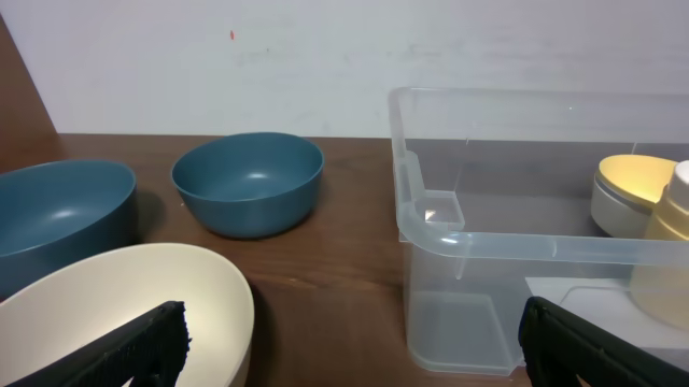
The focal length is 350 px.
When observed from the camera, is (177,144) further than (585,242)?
Yes

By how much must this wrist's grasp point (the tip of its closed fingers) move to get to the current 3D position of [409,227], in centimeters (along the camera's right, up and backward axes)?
(3.3, 1.7, -8.4)

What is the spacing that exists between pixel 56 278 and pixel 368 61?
0.469 metres

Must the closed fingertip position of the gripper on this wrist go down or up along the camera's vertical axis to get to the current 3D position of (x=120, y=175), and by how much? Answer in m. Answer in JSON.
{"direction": "up", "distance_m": 0.053}

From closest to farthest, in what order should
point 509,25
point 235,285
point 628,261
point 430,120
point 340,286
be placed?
point 628,261, point 235,285, point 340,286, point 430,120, point 509,25

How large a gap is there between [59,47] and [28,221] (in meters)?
0.336

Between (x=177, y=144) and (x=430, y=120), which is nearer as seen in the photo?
(x=430, y=120)

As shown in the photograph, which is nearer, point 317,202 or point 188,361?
point 188,361

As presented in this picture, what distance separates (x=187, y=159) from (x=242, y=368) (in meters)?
0.287

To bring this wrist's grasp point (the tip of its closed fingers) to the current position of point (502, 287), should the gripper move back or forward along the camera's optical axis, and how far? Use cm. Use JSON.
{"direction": "forward", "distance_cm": 9.7}

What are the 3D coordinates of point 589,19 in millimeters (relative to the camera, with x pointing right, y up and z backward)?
(352, 252, -500)

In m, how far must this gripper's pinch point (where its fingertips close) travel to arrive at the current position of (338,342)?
0.198

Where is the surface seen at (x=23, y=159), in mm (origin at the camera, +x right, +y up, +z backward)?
(-504, 54, -540)

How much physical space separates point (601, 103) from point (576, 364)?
415 mm

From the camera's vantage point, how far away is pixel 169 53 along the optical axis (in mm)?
553

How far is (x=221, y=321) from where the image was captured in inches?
10.38

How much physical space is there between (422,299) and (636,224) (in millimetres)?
257

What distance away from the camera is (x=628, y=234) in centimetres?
33.6

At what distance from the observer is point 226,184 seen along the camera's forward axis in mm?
459

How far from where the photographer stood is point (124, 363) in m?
0.070

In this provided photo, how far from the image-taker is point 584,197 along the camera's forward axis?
434 mm

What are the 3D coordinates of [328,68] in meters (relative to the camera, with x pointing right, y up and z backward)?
(-0.027, 0.200, -0.555)

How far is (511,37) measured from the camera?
51.8cm

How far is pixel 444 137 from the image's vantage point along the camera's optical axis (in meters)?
0.405

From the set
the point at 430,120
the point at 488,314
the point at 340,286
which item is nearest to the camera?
the point at 488,314

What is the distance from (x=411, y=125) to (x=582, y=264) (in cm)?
25.6

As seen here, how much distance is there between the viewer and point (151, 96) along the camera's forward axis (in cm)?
59.1
